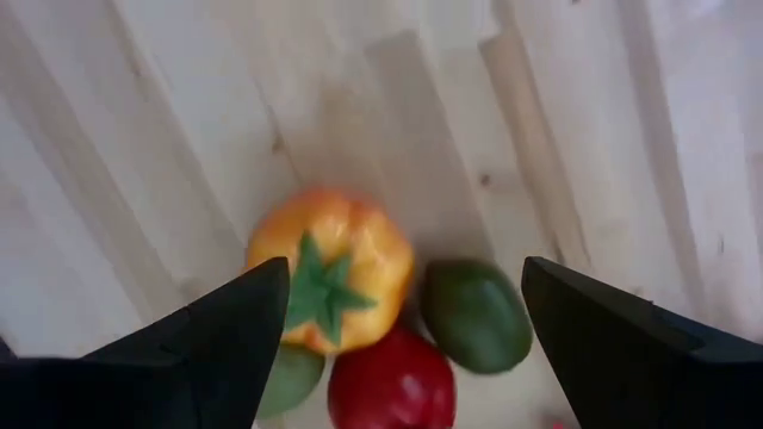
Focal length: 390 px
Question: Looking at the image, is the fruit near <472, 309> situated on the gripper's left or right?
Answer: right

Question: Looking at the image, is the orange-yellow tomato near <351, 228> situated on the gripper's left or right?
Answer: left

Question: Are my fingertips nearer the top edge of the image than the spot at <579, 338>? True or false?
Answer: true

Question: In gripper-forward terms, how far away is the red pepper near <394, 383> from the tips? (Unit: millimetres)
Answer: 50

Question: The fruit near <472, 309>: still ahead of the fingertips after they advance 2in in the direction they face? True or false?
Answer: true

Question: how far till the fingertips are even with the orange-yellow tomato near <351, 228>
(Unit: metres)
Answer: 0.065

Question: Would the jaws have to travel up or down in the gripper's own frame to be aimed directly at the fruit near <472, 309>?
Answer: down

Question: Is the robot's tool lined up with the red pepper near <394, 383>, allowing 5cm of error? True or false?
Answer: false

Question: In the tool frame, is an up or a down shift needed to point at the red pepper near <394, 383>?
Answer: down

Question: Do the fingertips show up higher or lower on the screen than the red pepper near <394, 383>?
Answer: higher

